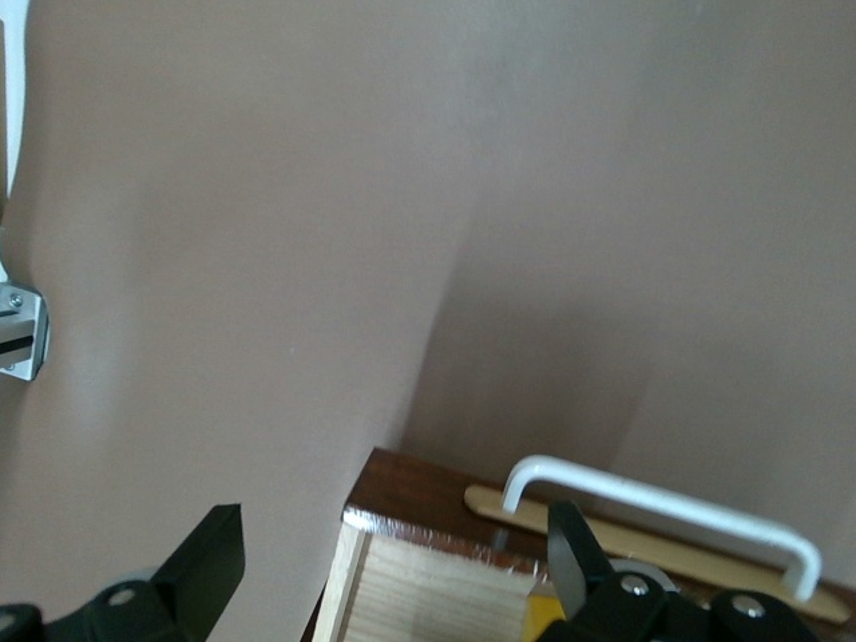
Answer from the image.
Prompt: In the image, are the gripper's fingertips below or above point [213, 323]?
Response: Below

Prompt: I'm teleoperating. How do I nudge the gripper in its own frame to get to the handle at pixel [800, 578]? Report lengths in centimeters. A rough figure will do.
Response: Right 20 cm, down 9 cm, forward 9 cm

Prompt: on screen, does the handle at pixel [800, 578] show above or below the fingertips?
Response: Below

